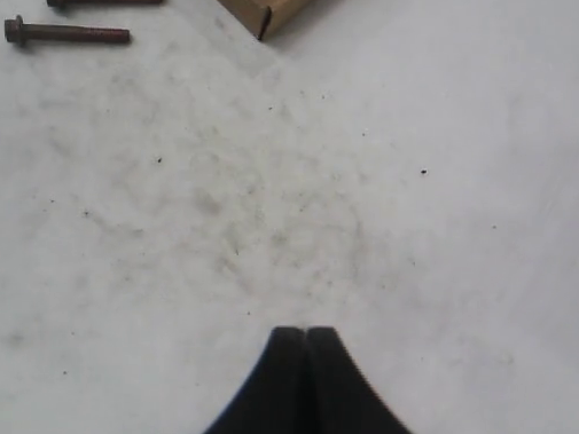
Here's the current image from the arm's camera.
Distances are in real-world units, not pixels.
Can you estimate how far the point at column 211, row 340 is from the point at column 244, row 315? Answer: About 25mm.
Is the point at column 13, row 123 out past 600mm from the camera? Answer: No.
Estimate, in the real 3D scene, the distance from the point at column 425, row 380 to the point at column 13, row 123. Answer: About 307mm.
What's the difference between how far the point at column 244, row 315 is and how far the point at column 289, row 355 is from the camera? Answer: About 253mm.
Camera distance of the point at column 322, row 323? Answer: About 361mm.
